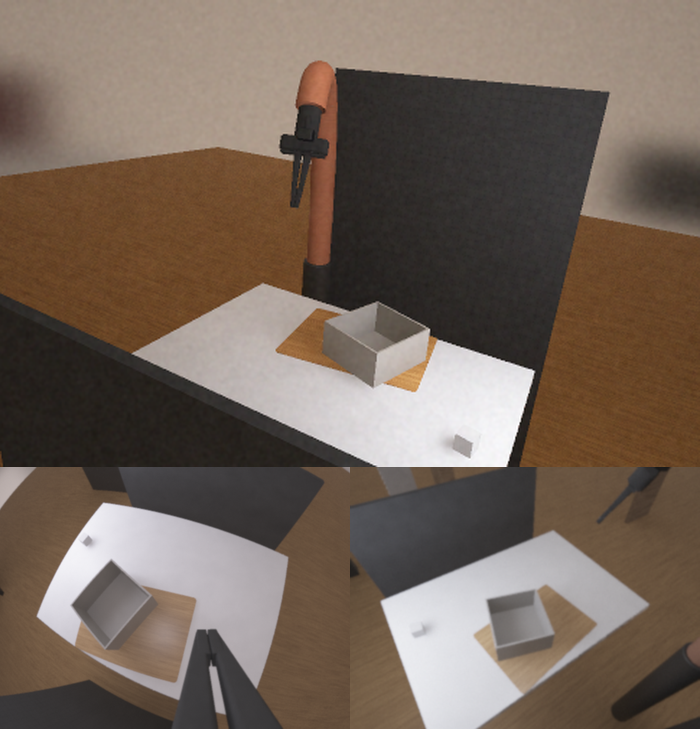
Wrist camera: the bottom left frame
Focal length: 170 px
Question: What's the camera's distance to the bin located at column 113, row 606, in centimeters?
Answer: I'd estimate 46.1 centimeters.

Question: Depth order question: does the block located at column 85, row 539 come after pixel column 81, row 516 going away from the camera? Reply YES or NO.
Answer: NO

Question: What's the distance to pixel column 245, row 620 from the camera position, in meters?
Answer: Roughly 0.424 meters.

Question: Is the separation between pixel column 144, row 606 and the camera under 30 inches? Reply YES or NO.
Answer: YES

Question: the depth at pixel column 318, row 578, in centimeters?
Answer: 103.8 centimeters from the camera.

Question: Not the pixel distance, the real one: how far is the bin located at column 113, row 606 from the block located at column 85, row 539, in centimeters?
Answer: Just about 26.6 centimeters.

